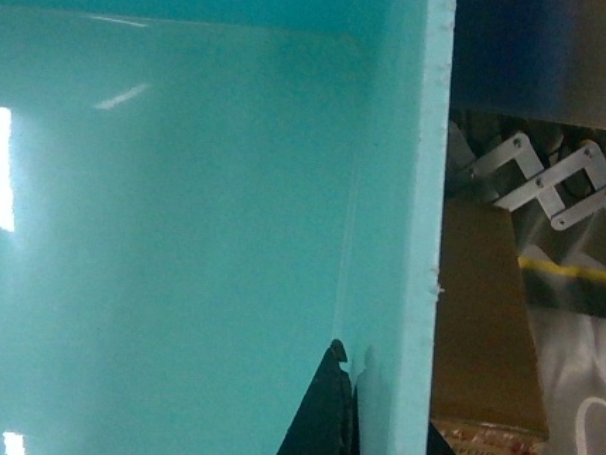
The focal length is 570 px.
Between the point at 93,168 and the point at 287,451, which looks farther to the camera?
the point at 93,168

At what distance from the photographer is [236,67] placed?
0.18 meters

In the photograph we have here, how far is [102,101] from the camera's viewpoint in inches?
7.12

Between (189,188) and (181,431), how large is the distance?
0.233 feet

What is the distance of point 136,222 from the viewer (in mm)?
172

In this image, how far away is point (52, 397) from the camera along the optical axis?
0.524ft

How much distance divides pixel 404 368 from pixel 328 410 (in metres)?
0.02

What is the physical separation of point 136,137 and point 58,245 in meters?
0.04

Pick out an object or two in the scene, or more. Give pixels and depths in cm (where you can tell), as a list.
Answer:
- cardboard box [480, 311]
- metal scissor gate [601, 185]: 96.5 cm
- blue box [122, 239]: 17.1 cm

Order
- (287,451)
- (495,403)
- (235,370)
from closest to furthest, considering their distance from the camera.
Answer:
(287,451)
(235,370)
(495,403)

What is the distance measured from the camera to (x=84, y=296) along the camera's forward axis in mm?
168

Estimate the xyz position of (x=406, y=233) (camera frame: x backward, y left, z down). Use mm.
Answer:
(-69, -13, 1)

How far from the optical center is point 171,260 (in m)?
0.17

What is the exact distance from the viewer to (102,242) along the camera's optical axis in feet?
0.56

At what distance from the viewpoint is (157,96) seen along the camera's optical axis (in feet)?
0.59

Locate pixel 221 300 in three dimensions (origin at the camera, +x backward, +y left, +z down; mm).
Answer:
(-165, 24, 21)

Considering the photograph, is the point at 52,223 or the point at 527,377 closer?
the point at 52,223

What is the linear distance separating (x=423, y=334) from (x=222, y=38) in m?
0.14
